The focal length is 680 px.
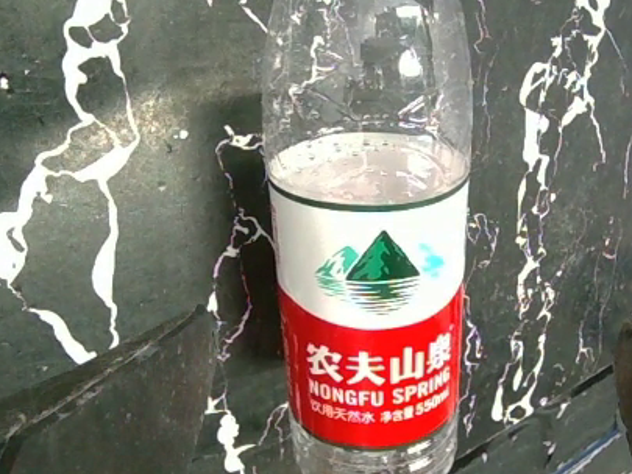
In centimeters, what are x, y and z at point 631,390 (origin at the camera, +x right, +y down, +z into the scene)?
(6.2, 3.1, 12.6)

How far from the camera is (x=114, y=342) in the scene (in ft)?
0.732

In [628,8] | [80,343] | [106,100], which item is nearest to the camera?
[106,100]

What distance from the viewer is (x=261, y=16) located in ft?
0.688

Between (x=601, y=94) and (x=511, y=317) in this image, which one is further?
(x=511, y=317)

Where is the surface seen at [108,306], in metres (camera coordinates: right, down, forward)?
(-0.062, 0.021, 0.218)

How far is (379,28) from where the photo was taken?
171 millimetres

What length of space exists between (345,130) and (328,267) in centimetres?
4.1

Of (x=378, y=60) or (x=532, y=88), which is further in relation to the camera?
(x=532, y=88)

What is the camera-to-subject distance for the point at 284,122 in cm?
18.6

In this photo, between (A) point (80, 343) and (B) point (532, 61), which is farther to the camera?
(B) point (532, 61)

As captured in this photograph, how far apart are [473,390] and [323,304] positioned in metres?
0.181

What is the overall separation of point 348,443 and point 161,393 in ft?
0.362

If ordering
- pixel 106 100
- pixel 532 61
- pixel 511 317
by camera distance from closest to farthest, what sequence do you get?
pixel 106 100 → pixel 532 61 → pixel 511 317

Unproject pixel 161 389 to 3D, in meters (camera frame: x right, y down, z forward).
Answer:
(-0.027, 0.027, 0.126)

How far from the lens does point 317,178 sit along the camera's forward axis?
187 mm

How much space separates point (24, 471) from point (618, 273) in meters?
0.385

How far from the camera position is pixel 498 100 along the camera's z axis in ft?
0.924

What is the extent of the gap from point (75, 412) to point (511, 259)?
26.5 centimetres

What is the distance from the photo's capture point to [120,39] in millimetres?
190

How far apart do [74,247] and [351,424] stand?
0.327 ft

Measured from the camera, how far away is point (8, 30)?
17.6 cm

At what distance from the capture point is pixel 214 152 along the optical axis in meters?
0.218
